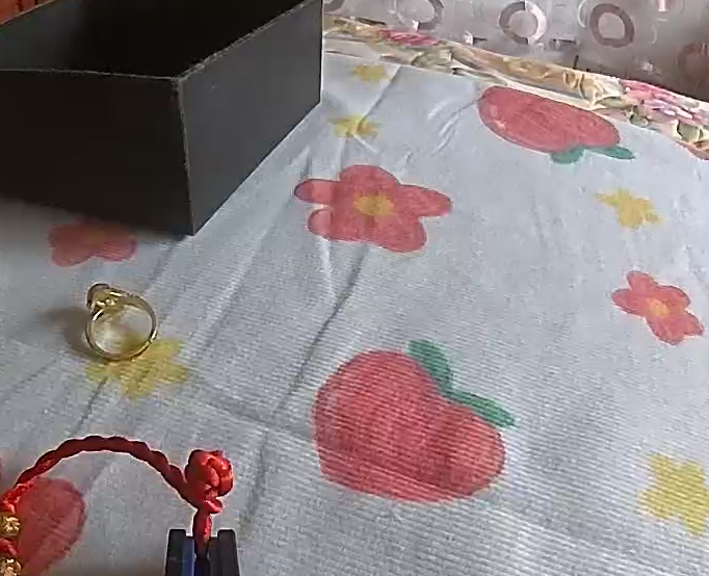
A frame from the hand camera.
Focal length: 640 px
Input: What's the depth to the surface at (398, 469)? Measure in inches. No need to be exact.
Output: 6 in.
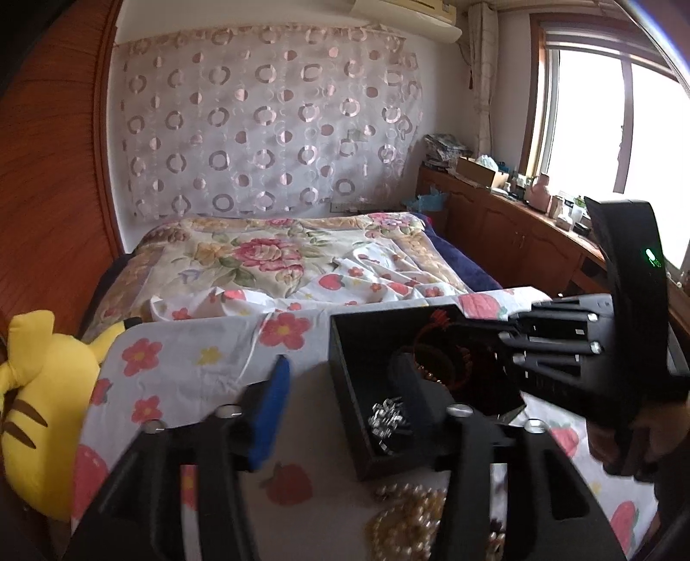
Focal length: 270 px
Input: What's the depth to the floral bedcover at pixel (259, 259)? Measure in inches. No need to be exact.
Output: 37 in.
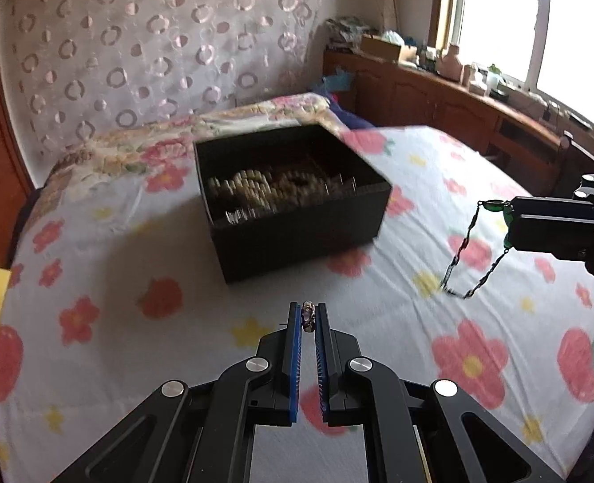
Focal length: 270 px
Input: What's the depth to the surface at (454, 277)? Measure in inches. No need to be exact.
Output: 8 in.
